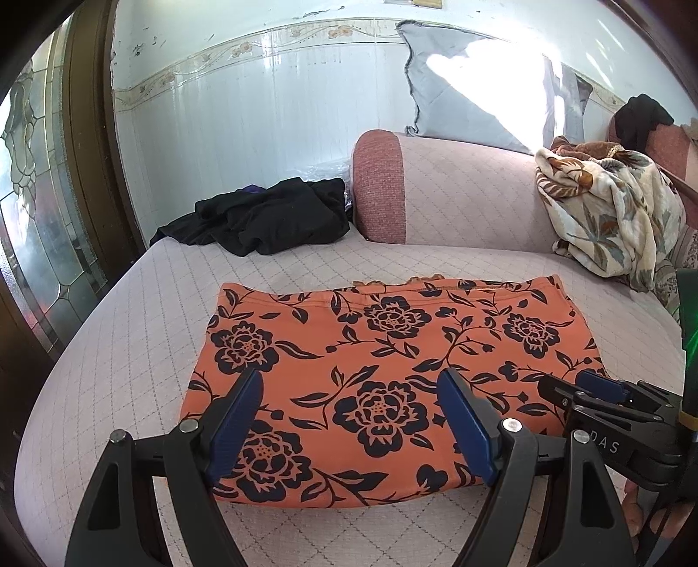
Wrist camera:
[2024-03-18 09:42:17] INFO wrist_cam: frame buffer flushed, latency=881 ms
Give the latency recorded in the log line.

881 ms

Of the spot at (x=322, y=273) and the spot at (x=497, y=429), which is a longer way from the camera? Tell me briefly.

The spot at (x=322, y=273) is the farther one.

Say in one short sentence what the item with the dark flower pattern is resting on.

The flower-patterned fabric item is on the pale quilted seat.

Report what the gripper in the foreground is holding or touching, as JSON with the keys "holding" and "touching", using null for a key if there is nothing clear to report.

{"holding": null, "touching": null}

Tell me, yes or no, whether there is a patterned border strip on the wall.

Yes, there is.

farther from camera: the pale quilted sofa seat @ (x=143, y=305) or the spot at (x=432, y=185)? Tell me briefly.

I'd go with the spot at (x=432, y=185).

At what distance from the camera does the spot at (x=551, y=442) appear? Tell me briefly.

5.9 cm or so.

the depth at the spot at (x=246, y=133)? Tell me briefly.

The camera is 66.0 cm from the spot at (x=246, y=133).

